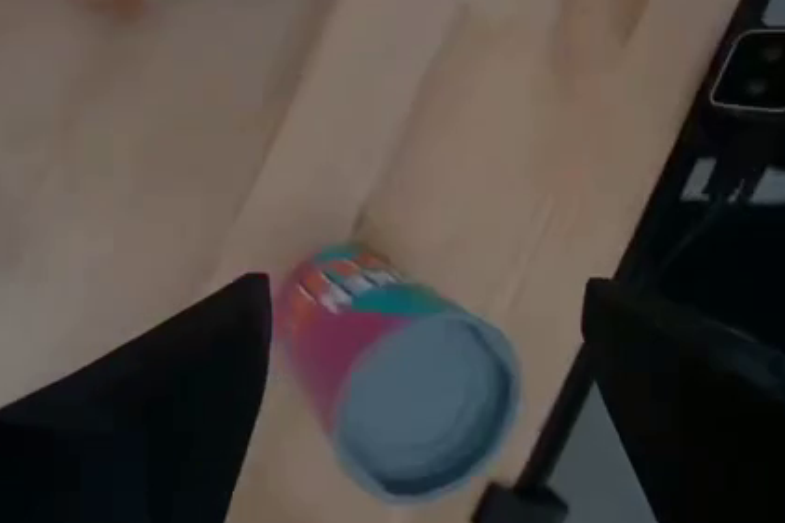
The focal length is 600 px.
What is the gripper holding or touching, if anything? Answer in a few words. Nothing, its fingers are open
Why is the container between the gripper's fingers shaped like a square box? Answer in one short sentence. It isn't a square box; it's a cylinder with a round end.
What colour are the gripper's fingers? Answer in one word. Black
how far should the hand go to the side and up or down to be in front of the pink-and-teal can near (412,378)
No need to be exact. Reply in plain English. Translate 0.00 m left and 0.06 m down.
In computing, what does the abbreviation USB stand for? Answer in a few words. Universal Serial Bus
Tell me the along-axis distance from the gripper's tips to the pink-and-teal can near (412,378). No need to be exact. Reply in plain English. The pink-and-teal can near (412,378): 0.06 m.
